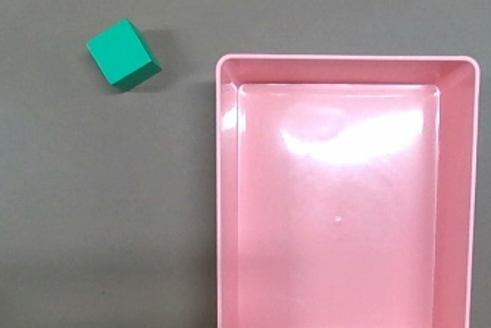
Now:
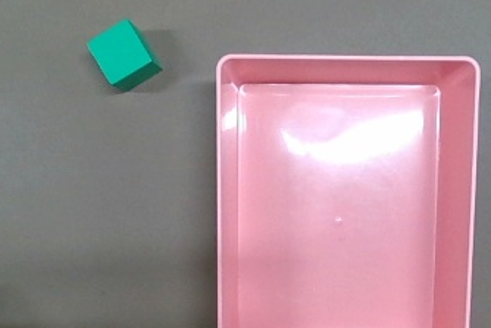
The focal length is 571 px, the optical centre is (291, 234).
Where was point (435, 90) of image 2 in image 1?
[435, 90]
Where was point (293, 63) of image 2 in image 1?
[292, 63]
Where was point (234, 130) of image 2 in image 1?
[233, 130]
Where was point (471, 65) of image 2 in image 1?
[470, 65]
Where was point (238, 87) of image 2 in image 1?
[238, 87]
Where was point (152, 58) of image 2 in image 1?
[151, 57]
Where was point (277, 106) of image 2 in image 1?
[276, 106]
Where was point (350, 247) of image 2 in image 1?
[350, 247]
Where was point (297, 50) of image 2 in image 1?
[297, 50]
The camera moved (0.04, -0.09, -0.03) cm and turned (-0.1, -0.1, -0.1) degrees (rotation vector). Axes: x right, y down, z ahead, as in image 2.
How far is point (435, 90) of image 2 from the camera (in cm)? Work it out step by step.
Same point in image 1: (435, 90)
Lens distortion: small
Without the rotation = (435, 90) rotated by (0.1, 0.1, 0.1) degrees = (436, 89)
Parallax in x = 436 − 435 = 1 px, too small to triangulate
Estimated depth ≈ 61.8 cm
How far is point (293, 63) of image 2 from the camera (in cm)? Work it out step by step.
Same point in image 1: (292, 63)
Lens distortion: small
Without the rotation = (292, 63) rotated by (0.1, 0.1, 0.1) degrees = (293, 62)
Parallax in y = 62 − 63 = -1 px, too small to triangulate
Estimated depth ≈ 54.5 cm
